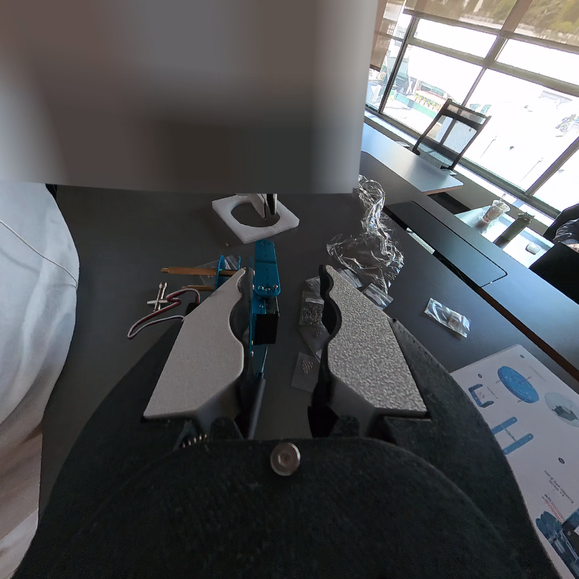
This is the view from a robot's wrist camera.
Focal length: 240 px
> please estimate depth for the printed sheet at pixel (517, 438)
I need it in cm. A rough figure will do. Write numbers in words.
Twenty-six centimetres
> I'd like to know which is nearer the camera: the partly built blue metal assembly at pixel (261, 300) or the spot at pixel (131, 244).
The partly built blue metal assembly at pixel (261, 300)
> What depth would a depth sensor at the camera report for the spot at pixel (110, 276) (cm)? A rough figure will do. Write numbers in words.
Thirty-two centimetres
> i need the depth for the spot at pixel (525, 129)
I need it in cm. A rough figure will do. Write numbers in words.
Two hundred fifty-three centimetres
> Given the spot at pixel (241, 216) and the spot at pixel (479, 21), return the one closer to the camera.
The spot at pixel (241, 216)
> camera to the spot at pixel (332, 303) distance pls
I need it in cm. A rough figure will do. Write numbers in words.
Ten centimetres
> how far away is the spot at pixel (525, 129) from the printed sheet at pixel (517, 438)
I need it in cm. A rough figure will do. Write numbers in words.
Three hundred sixty-six centimetres
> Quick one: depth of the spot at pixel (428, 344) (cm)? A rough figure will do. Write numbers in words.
Thirty-three centimetres
